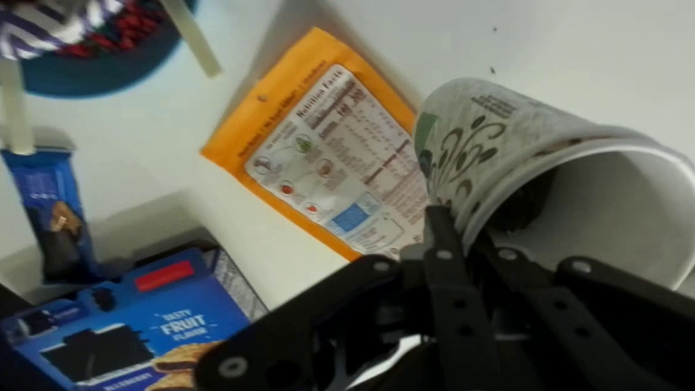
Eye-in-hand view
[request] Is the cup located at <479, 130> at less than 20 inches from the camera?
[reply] yep
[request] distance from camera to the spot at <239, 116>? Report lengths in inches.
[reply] Its depth is about 13.7 inches.
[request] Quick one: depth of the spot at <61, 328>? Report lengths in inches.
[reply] Approximately 15.0 inches.
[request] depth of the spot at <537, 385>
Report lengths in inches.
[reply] Somewhere near 3.2 inches.
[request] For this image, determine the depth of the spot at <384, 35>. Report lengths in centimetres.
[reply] About 32.7 centimetres from the camera.
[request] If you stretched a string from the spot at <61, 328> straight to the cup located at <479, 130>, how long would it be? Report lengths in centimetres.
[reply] That's roughly 38.1 centimetres.
